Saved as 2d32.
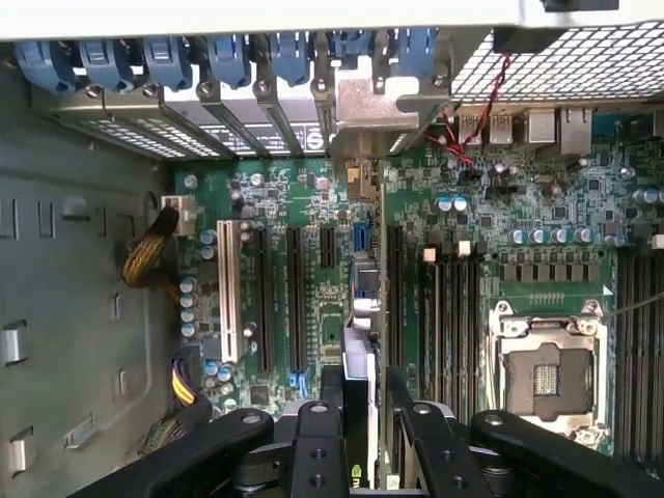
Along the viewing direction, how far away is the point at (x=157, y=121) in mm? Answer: ~165 mm
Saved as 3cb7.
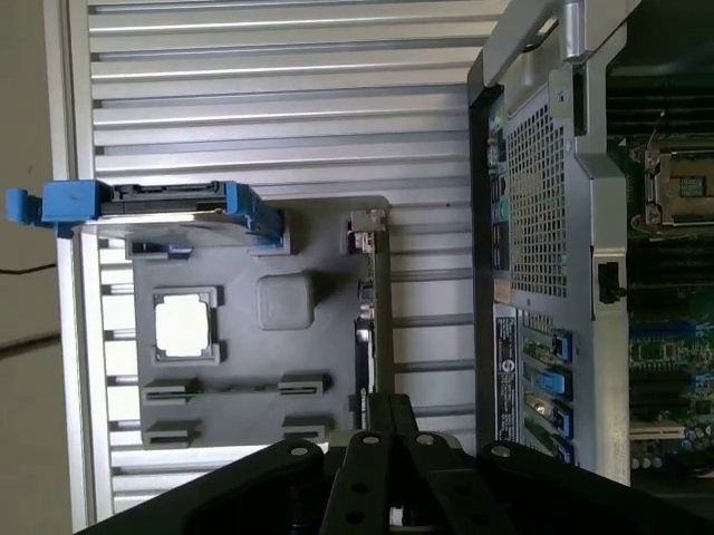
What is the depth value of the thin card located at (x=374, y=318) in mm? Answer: ~299 mm
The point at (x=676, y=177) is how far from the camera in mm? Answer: ~353 mm
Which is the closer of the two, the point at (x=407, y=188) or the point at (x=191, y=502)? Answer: The point at (x=191, y=502)
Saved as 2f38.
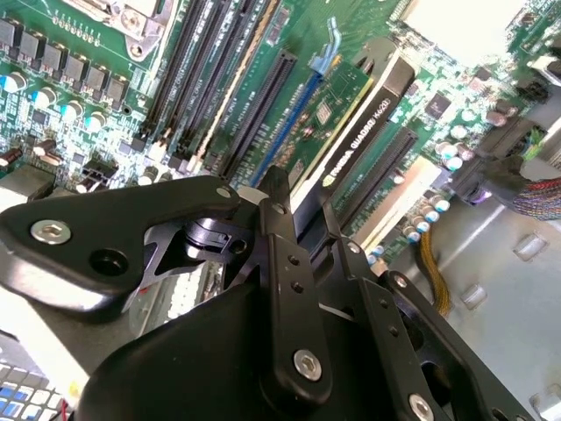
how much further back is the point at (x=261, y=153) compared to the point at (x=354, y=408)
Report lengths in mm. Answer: ~136 mm
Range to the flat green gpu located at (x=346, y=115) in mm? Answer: ~126 mm
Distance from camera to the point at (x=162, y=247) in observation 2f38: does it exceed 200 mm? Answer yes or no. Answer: No
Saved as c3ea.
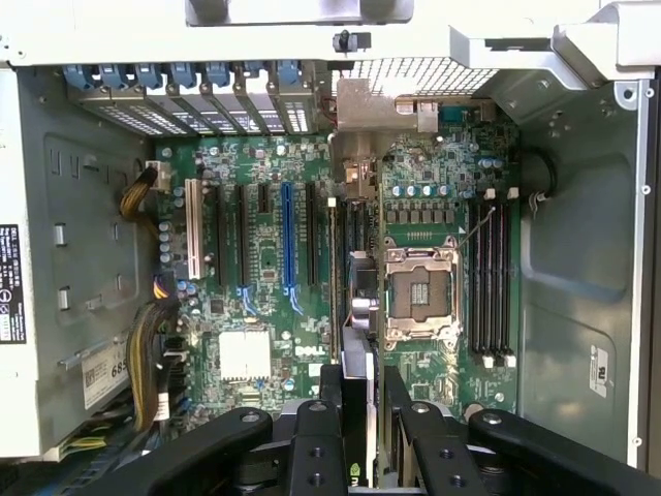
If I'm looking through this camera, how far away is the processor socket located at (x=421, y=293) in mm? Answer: ~365 mm
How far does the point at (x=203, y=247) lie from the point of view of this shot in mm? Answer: ~358 mm
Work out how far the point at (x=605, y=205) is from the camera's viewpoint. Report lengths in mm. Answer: ~252 mm
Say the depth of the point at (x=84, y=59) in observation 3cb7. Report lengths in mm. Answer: ~373 mm
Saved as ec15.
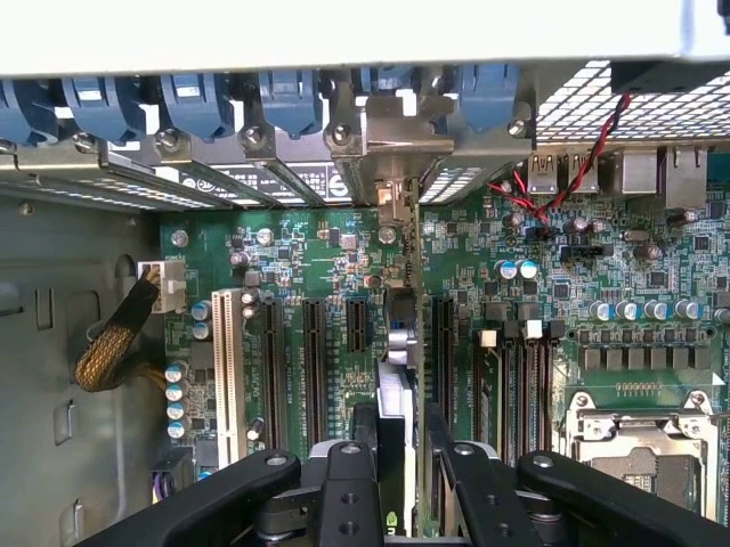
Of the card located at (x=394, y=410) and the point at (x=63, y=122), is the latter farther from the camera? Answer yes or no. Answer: No
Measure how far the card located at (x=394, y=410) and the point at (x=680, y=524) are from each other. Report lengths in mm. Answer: ~77 mm
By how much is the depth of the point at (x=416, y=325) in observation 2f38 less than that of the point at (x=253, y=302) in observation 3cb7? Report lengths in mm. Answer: 266 mm
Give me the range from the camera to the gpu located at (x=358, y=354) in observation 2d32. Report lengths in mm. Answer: ~157 mm
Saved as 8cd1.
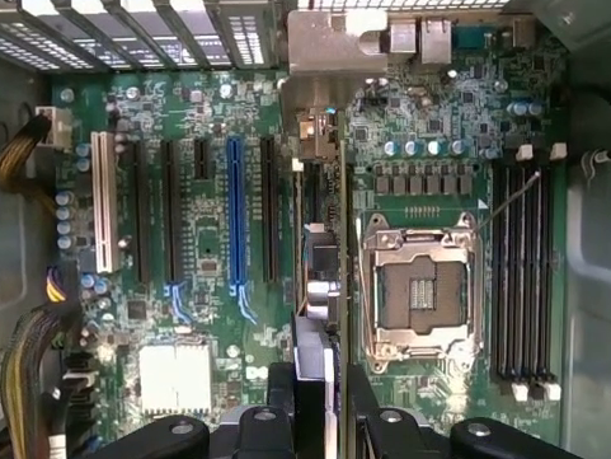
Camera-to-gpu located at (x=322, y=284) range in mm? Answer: ~172 mm
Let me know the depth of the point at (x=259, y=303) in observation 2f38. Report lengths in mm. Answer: ~81 mm
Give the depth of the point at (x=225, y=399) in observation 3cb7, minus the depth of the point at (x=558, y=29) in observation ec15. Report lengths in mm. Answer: 311 mm
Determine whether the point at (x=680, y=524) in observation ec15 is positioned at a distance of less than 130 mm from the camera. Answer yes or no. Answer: Yes
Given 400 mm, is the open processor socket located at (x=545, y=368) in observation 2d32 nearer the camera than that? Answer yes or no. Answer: Yes
